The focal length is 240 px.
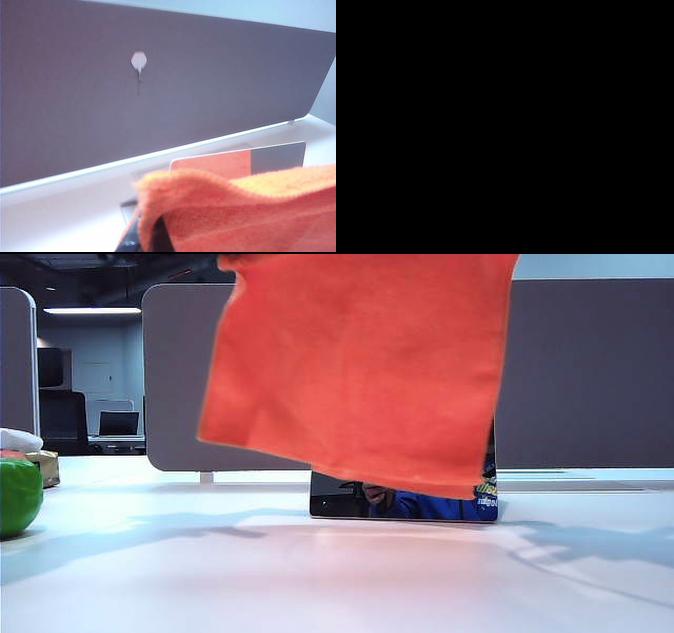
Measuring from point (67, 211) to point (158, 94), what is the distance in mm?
283

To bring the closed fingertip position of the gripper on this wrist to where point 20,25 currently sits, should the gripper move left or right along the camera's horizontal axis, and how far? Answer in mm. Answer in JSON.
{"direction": "left", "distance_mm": 197}

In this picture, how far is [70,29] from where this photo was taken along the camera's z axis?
35.9cm

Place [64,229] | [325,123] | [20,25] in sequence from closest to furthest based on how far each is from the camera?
[20,25], [64,229], [325,123]

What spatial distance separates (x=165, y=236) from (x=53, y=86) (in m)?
0.371

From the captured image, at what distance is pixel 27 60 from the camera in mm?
348

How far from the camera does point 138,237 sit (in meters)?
0.080

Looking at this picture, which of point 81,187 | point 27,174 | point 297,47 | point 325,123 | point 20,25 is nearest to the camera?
point 20,25

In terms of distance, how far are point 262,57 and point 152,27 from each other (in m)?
0.345

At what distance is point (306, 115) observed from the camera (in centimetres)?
105.8

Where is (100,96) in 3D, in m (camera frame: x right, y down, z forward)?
(-0.131, -0.056, 0.437)

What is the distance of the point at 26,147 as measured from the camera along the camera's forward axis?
40.9cm

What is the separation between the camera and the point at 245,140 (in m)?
0.767

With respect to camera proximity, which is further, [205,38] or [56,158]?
[205,38]

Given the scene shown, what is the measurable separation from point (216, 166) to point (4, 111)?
0.328 metres

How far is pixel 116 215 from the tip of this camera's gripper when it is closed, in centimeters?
37.3

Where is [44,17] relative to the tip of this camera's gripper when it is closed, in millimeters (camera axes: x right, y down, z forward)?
(-170, -190, 239)

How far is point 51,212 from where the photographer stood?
41.9cm

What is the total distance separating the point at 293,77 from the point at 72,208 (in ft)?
2.388

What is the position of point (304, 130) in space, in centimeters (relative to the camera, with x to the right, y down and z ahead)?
(49.9, 1.6, 90.8)

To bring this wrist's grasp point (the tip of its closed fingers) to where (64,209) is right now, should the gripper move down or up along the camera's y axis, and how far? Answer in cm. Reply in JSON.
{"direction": "down", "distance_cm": 11.0}

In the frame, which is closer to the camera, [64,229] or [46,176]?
[64,229]

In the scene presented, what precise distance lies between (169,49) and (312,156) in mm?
580

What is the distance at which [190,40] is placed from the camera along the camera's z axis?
1.591 feet

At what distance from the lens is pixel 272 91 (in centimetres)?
74.2

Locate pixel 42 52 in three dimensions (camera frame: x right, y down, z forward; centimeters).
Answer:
(-19.2, -11.0, 35.3)

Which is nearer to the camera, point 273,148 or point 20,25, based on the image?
point 273,148
